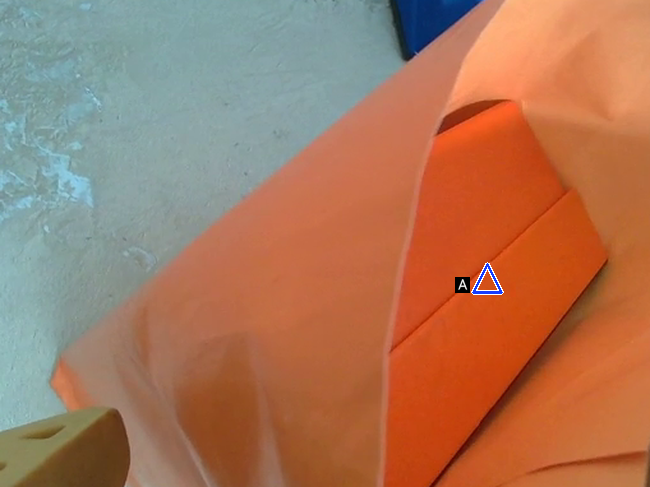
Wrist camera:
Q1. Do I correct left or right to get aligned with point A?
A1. right

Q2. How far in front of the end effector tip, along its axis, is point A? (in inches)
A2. 2.3

